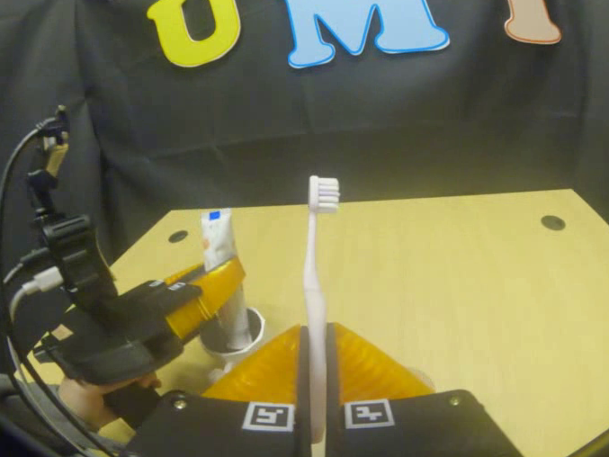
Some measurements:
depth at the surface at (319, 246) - 58.8 cm
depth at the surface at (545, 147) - 45.8 cm
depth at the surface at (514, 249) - 41.9 cm
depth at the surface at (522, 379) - 22.3 cm
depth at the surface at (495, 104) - 45.2 cm
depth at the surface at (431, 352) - 31.3 cm
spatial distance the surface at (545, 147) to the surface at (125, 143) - 127.1 cm
